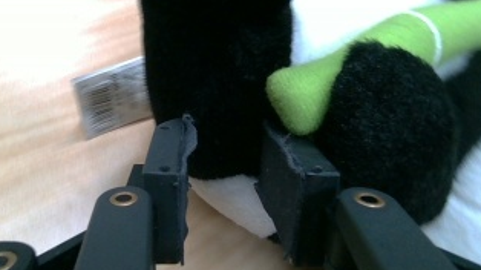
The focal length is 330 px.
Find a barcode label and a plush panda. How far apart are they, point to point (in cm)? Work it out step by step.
Barcode label: at (111, 89), depth ≈ 16.8 cm
Plush panda: at (235, 26), depth ≈ 11.6 cm
Offset in the image plane ≈ 5.7 cm
Depth offset = 16.8 - 11.6 = 5.2 cm
Total distance = √(offset in the image plane² + depth offset²) = √(5.7² + 5.2²) = 7.7 cm
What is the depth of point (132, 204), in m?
0.073
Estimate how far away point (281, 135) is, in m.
0.098
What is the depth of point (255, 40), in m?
0.116
